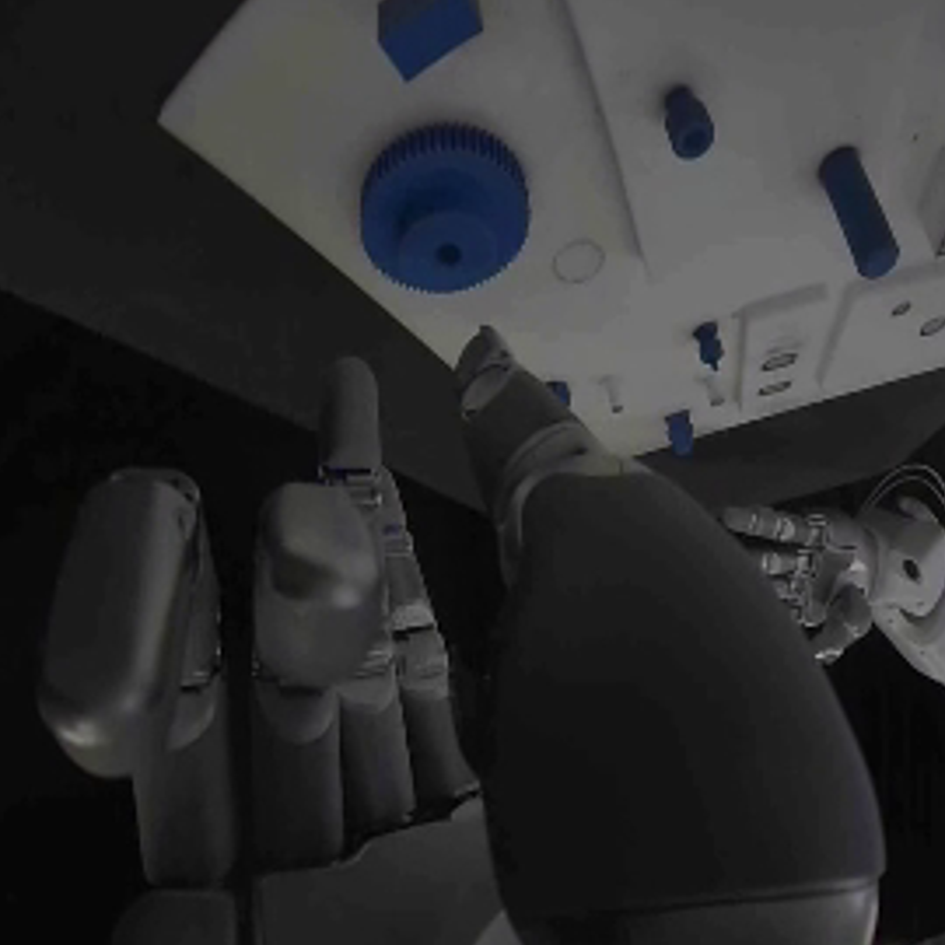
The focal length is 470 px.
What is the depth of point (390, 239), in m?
0.150
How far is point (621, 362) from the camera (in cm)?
27.0
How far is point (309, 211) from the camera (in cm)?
14.9
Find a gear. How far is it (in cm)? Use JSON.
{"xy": [446, 204], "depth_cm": 13.5}
